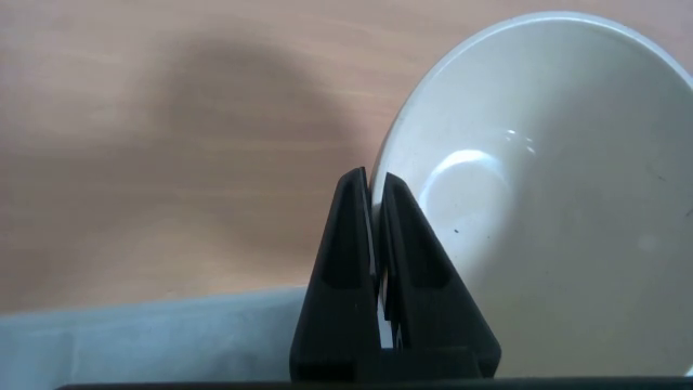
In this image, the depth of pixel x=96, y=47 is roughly 20.6 cm.
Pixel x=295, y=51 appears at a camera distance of 25.7 cm.
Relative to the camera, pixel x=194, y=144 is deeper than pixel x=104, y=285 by 3.6 cm.
